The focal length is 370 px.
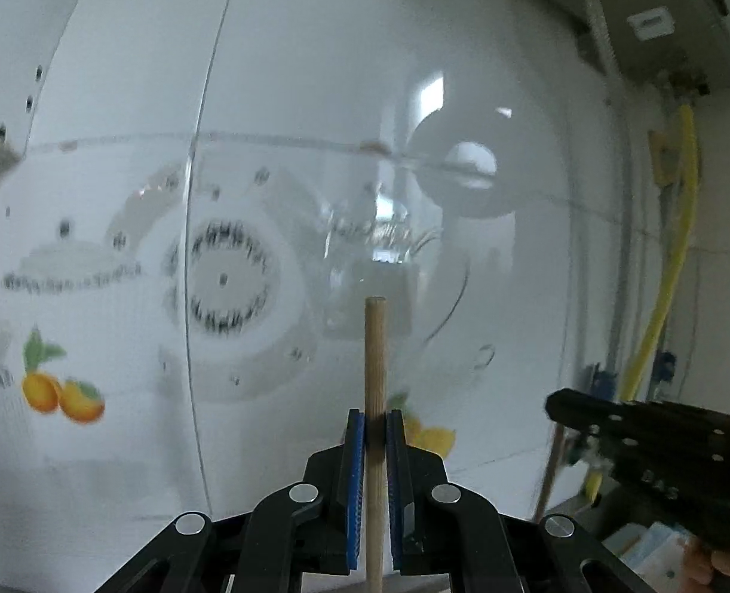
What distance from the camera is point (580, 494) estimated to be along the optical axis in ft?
1.25

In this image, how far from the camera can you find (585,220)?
1.075 ft

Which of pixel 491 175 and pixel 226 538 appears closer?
pixel 226 538

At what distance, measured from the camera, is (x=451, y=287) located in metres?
0.27

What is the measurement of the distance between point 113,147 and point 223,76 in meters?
0.08

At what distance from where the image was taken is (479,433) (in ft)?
0.97

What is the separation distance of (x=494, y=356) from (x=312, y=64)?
0.867 feet

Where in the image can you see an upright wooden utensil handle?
(375, 354)

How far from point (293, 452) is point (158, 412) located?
0.10m

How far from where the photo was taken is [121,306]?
0.600ft

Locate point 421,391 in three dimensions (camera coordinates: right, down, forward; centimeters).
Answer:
(4.2, 7.0, 26.6)

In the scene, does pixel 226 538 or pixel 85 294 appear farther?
pixel 85 294

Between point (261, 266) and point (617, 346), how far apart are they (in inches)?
13.39

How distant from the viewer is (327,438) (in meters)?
0.24

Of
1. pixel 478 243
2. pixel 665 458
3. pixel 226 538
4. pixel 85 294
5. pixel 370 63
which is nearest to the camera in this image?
pixel 226 538

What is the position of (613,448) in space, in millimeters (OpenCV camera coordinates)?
(112, 66, 128)

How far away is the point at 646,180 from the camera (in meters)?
0.39

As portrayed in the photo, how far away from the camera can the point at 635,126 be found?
37.1 cm
